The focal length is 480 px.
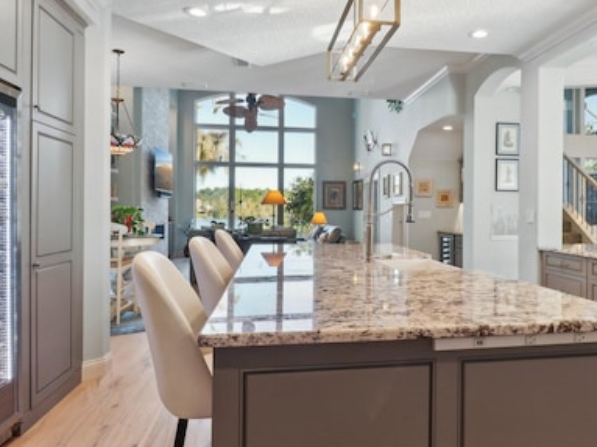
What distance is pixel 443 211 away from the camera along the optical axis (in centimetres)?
767

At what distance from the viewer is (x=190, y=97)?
12832 mm

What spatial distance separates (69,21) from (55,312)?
176cm

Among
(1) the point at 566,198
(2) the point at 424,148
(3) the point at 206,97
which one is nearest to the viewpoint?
(1) the point at 566,198

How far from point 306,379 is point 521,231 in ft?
11.8

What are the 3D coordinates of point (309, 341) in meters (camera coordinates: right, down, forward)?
(0.03, 0.26, 1.07)

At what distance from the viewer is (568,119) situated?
8.37 metres

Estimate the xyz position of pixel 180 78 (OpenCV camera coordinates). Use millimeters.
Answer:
(-1424, -1779, 5948)

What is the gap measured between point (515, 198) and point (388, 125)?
3.90 metres

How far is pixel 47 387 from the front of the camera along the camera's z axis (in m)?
2.81

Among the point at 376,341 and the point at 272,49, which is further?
the point at 272,49

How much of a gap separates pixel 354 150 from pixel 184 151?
455 centimetres

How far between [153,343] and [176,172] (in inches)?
466

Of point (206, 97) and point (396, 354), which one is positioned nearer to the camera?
point (396, 354)

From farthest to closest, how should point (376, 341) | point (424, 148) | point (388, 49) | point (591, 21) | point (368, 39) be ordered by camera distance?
point (424, 148) → point (388, 49) → point (591, 21) → point (368, 39) → point (376, 341)

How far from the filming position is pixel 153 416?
2780 millimetres

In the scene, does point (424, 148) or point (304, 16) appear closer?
point (304, 16)

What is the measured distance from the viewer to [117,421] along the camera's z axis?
272cm

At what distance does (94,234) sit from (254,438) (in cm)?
261

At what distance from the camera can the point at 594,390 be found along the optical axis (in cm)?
120

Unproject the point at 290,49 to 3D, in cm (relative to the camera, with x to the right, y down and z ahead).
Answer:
(-6, -155, 420)

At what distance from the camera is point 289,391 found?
1.13 metres

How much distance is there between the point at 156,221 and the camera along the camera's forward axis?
33.6ft
